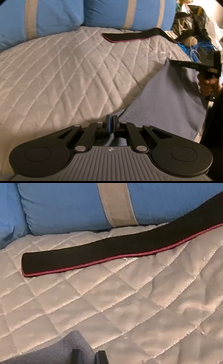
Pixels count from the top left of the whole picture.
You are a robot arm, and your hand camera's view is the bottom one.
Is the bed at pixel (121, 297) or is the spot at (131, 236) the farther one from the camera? spot at (131, 236)
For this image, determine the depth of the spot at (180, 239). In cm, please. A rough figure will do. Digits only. 29
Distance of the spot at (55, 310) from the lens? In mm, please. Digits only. 273
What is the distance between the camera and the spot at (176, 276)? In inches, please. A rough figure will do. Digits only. 10
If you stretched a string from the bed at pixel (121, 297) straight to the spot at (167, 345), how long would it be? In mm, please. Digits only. 85
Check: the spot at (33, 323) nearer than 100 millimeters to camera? No.
